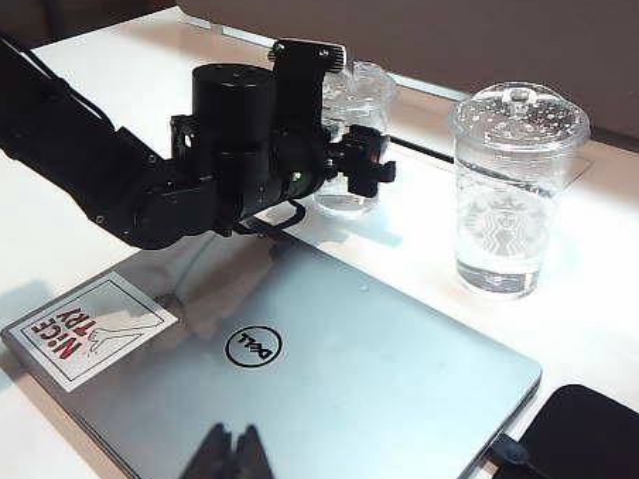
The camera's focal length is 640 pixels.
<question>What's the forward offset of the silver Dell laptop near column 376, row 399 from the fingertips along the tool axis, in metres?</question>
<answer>0.22 m along the approach axis.</answer>
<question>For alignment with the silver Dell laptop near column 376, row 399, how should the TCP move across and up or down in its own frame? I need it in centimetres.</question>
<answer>It's 5 cm right and 24 cm down in the gripper's frame.</answer>
